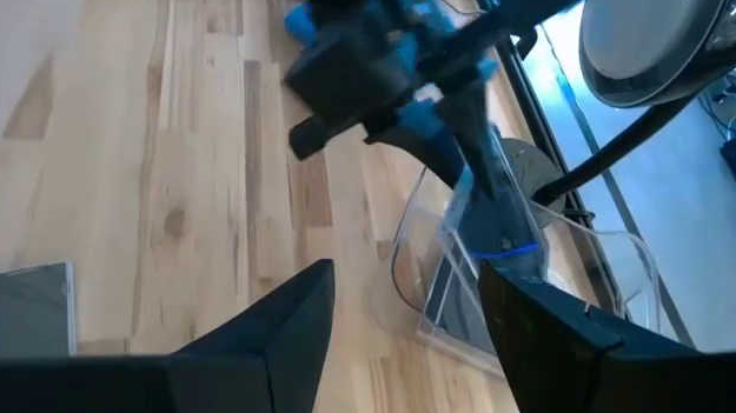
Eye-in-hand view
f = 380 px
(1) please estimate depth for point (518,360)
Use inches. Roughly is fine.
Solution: About 3 inches.
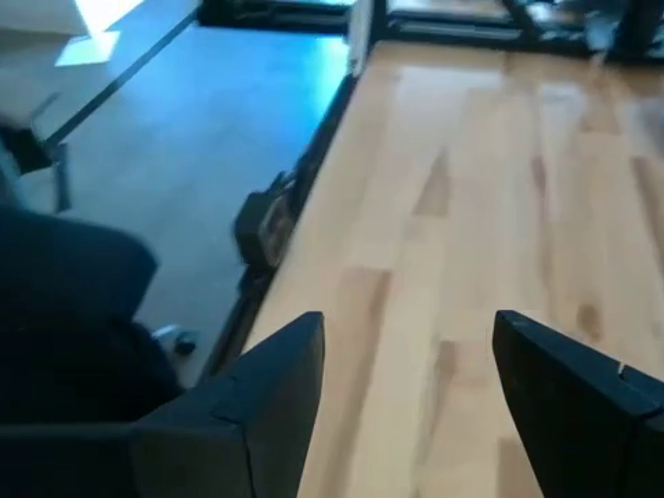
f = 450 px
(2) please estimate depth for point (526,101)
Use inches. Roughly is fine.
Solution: About 21 inches.
